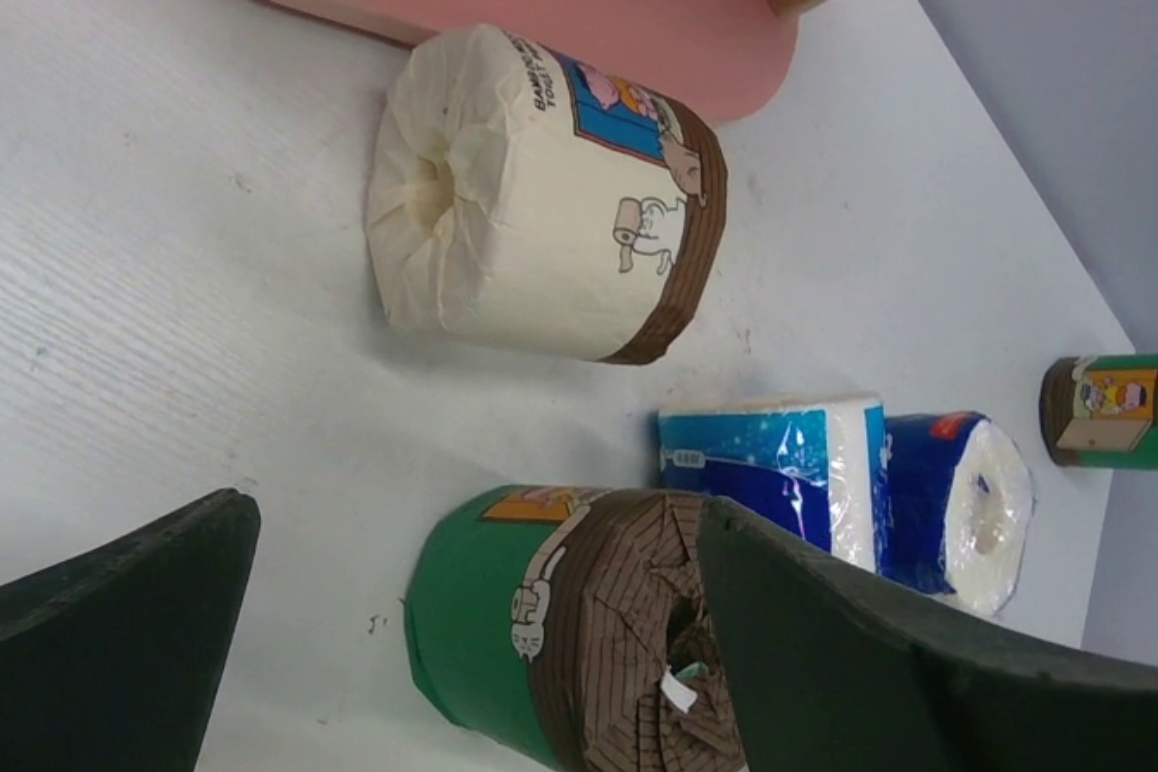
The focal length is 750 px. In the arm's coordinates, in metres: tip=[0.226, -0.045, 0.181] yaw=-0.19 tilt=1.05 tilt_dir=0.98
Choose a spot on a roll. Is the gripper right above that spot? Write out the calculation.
Roll: pixel (546, 206)
Going straight down, the gripper lands at: (239, 480)
Gap right in the picture ≈ 0.072 m
Gap up in the picture ≈ 0.094 m
Picture right, in the arm's axes = (cos(yaw), sin(yaw)) = (cos(-0.19), sin(-0.19)) = (0.982, -0.189)
Picture up, in the arm's axes = (-sin(yaw), cos(yaw)) = (0.189, 0.982)
Move = gap right × picture right + gap up × picture up = 0.072 × (0.982, -0.189) + 0.094 × (0.189, 0.982) = (0.088, 0.079) m
Target = tip + move = (0.226, -0.045) + (0.088, 0.079) = (0.314, 0.034) m
Distance to move = √(0.088² + 0.079²) = 0.118 m
Lined up (within 0.02 m)? 0.118 ≥ 0.02, so no
